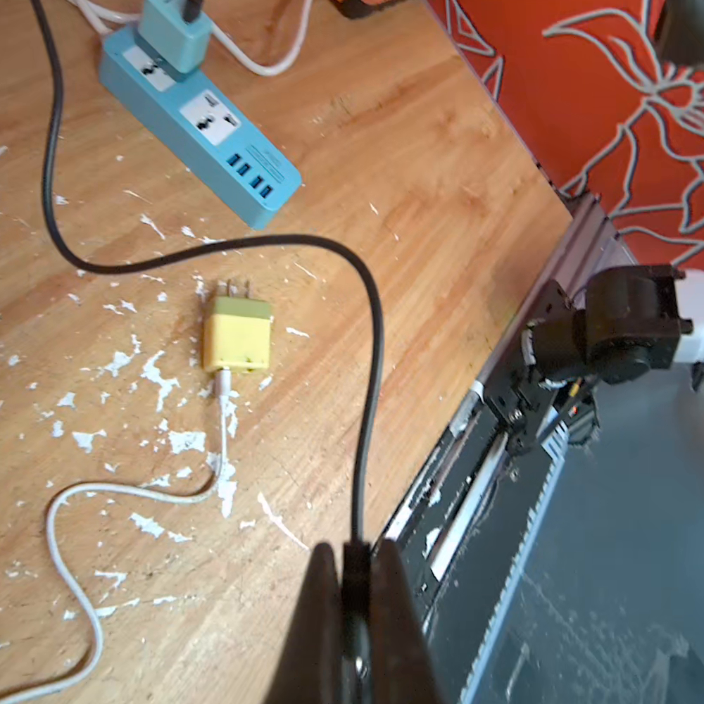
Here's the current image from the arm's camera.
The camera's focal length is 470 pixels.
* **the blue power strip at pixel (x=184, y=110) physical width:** 6 cm
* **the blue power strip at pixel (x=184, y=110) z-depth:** 34 cm
